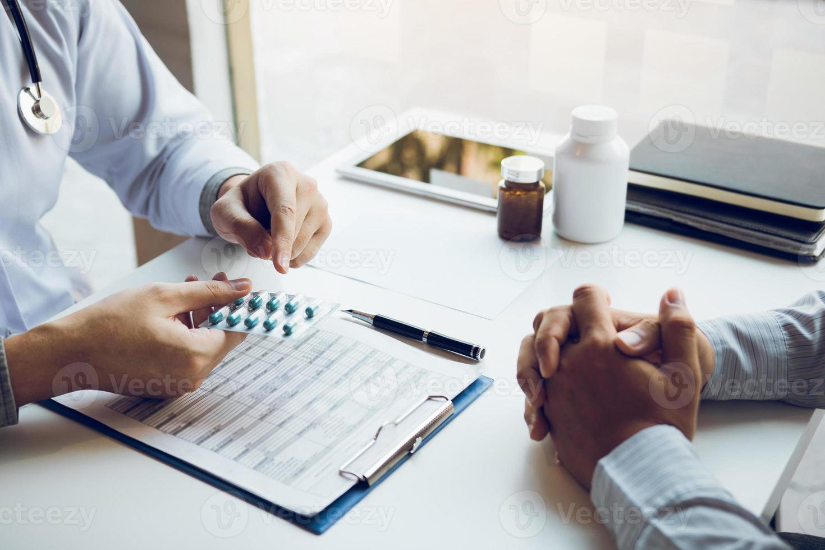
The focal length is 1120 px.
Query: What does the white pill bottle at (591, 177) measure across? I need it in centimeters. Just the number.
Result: 6.8
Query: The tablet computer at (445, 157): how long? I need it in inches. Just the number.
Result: 9.2
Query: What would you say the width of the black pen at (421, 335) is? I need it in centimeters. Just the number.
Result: 1.0
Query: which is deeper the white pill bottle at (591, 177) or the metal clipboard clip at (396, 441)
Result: white pill bottle
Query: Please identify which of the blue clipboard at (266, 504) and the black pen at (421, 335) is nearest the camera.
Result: blue clipboard
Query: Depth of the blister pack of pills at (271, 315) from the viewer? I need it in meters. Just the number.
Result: 0.881
